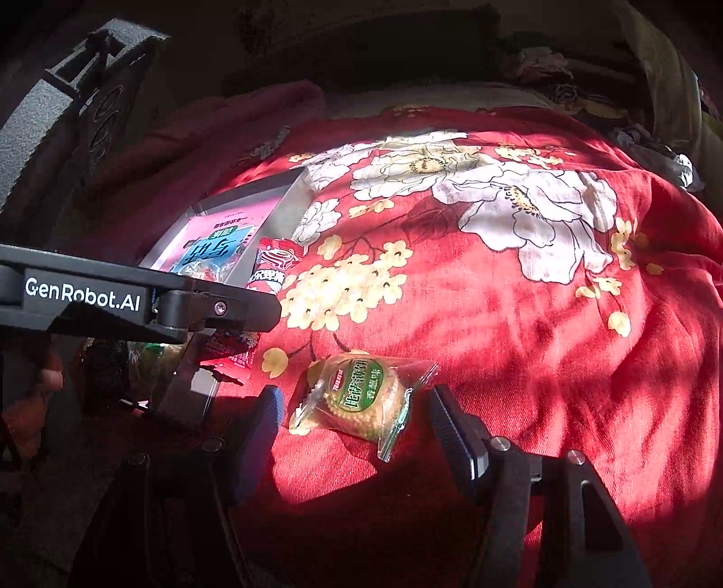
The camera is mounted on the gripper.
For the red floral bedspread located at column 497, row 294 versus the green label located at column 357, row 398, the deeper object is the red floral bedspread.
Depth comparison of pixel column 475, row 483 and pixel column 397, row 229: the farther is pixel column 397, row 229.
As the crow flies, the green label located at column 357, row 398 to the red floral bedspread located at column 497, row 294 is 3.7 inches.
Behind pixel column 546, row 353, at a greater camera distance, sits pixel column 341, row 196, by 6.0 inches.
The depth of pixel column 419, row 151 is 11.1 inches.
